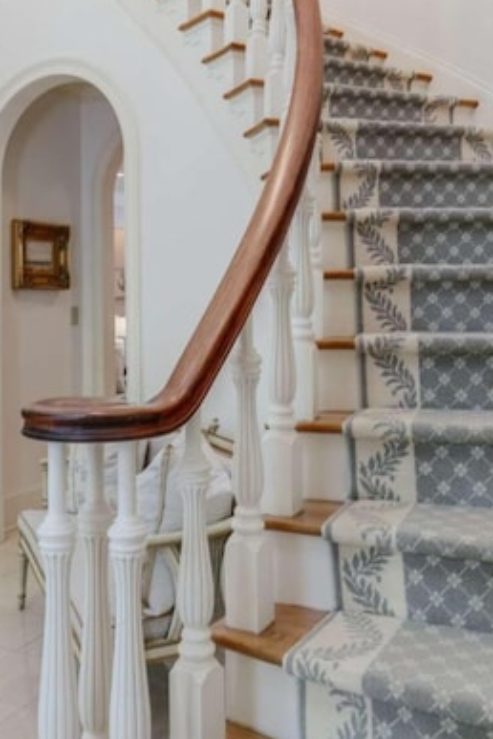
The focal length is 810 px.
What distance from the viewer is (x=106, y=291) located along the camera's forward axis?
203 inches

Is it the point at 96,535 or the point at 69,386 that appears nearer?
the point at 96,535

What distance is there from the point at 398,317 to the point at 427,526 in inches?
29.6

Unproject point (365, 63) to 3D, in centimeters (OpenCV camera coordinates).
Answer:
(53, -136, 344)

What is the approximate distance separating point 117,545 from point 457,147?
232 cm

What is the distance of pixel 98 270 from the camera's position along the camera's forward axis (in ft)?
16.7

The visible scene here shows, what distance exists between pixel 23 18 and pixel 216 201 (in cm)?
154

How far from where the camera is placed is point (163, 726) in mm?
2619

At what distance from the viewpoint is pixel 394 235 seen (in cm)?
251

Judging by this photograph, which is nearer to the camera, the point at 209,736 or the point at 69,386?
the point at 209,736

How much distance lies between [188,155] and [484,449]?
1997 millimetres

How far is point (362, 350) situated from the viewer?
2110 millimetres

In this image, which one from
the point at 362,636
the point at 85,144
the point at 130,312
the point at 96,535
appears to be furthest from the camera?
the point at 85,144

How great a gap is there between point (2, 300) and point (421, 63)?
245 cm

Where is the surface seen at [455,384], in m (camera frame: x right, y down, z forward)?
(0.52, 0.02, 2.14)

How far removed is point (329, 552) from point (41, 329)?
10.7ft

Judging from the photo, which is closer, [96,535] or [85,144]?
[96,535]

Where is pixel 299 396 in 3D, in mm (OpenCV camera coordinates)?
(123, 50, 2065)

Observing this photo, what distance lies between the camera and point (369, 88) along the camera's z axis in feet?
10.7

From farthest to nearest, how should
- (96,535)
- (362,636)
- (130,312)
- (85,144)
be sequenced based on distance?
1. (85,144)
2. (130,312)
3. (362,636)
4. (96,535)

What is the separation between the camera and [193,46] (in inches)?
130

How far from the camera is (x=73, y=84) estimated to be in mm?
4019

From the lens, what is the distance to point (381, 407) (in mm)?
2114
